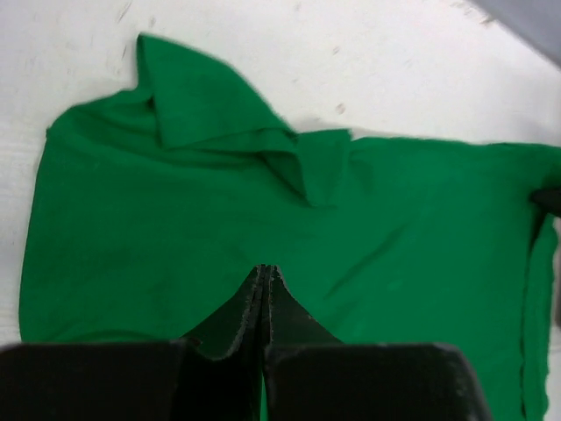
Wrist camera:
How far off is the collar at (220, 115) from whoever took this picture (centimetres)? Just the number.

24.0

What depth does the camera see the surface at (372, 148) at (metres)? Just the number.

0.314

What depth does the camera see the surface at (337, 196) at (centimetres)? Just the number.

29.2

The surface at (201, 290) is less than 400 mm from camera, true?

yes

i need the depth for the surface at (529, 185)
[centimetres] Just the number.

43.9

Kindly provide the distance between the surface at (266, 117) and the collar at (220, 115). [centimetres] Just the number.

3.6

